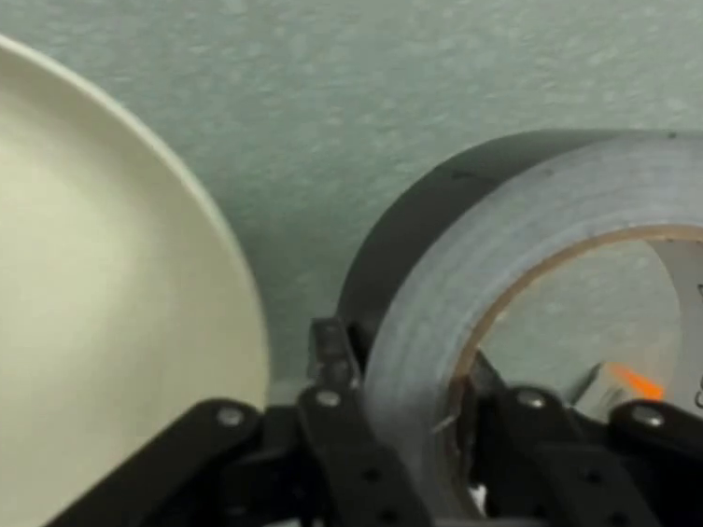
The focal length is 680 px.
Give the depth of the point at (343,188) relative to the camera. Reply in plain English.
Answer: The range from the camera to the point at (343,188) is 26cm.
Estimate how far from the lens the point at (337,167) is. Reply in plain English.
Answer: In camera coordinates, the point at (337,167) has a depth of 25cm.
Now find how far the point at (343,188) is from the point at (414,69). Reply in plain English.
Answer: The direct distance between the point at (414,69) and the point at (343,188) works out to 5cm.
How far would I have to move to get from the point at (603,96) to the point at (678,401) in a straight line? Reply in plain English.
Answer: The estimated distance from the point at (678,401) to the point at (603,96) is 12cm.
